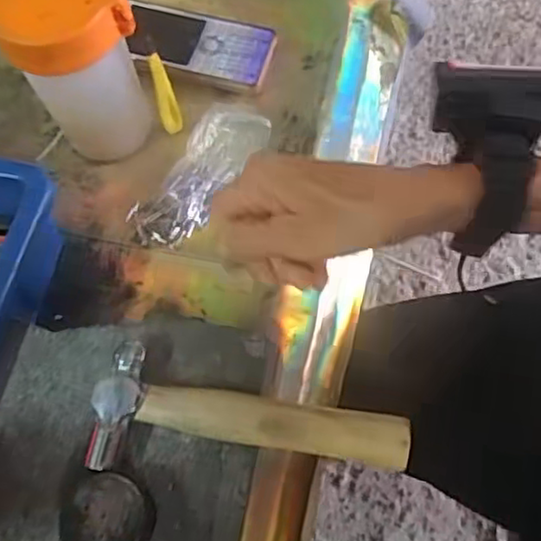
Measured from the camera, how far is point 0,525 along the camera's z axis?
31.6 centimetres

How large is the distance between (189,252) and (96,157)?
3.86 inches

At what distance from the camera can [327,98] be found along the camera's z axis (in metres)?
0.461

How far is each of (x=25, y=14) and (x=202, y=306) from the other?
0.193 metres

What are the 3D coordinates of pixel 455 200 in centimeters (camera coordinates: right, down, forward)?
(8.6, -3.3, 29.3)

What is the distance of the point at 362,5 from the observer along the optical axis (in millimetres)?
501

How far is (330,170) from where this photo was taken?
1.009 ft

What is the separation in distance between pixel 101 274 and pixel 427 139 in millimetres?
779

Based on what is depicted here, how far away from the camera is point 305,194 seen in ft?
0.994

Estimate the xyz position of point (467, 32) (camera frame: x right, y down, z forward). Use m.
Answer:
(0.361, -0.435, 1.143)

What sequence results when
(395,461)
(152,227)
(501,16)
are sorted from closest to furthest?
(395,461), (152,227), (501,16)

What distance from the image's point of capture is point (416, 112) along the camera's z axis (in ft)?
3.614

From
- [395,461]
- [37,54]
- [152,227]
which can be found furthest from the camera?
[152,227]

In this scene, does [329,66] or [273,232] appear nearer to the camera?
[273,232]

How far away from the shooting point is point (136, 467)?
0.319m

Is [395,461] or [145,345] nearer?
[395,461]

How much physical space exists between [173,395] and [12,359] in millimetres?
93

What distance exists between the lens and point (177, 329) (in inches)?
13.67

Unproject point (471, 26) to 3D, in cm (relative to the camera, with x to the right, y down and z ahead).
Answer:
(36.8, -44.7, 114.6)

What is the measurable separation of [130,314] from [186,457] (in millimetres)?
119

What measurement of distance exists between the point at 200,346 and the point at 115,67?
0.586ft

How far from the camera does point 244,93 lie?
465 millimetres

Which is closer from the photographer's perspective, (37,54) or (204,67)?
(37,54)
